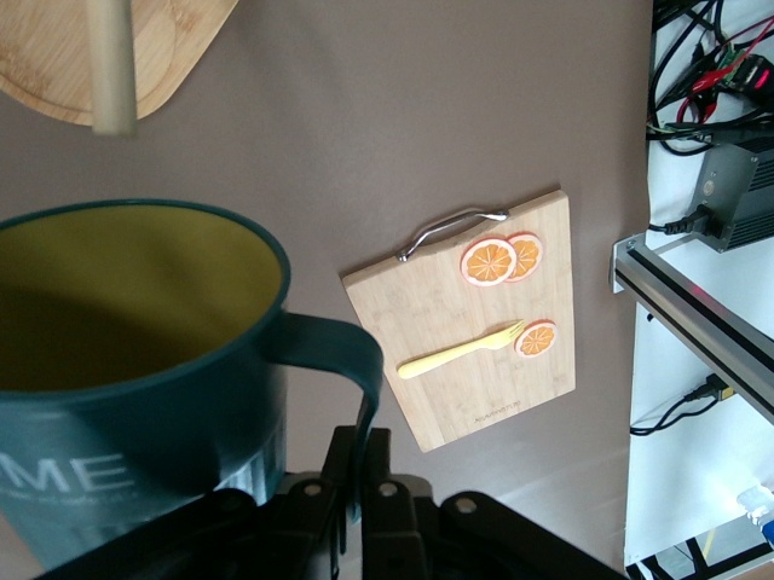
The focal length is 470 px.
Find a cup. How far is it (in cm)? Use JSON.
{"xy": [149, 335], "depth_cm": 16.5}
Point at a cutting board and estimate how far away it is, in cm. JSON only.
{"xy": [417, 305], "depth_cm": 49.4}
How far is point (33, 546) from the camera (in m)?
0.114
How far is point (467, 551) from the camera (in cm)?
10.4
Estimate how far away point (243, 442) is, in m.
0.113
